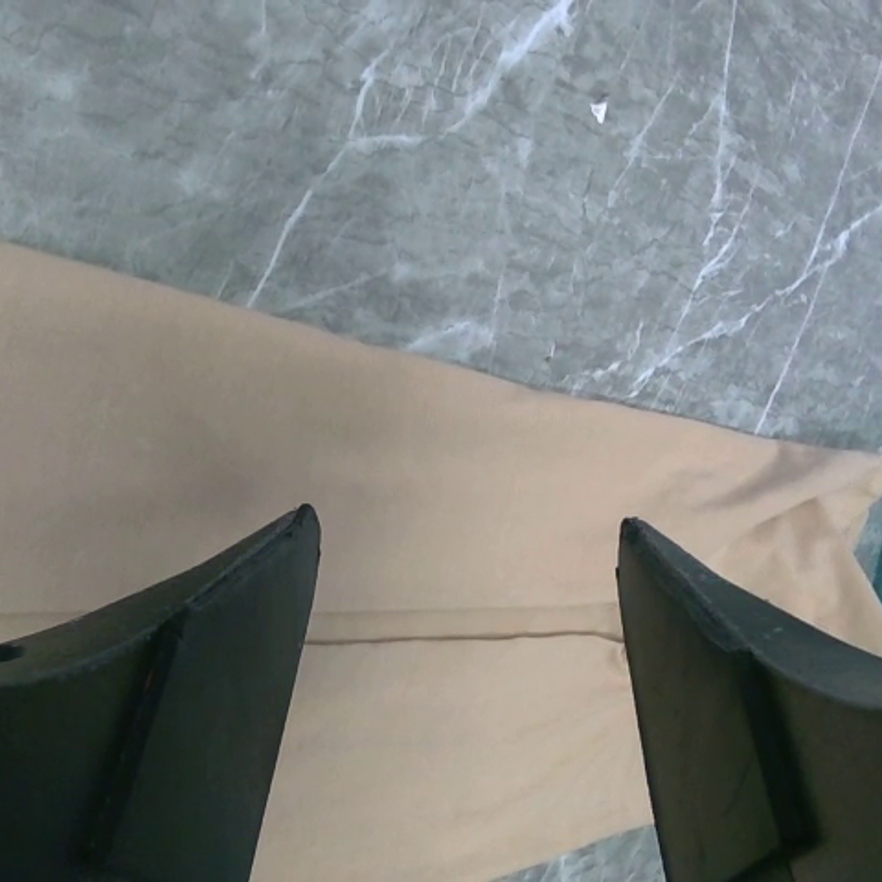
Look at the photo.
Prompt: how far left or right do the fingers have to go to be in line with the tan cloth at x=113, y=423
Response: 10.4 centimetres left

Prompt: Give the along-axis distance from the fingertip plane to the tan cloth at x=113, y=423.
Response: 5.2 centimetres

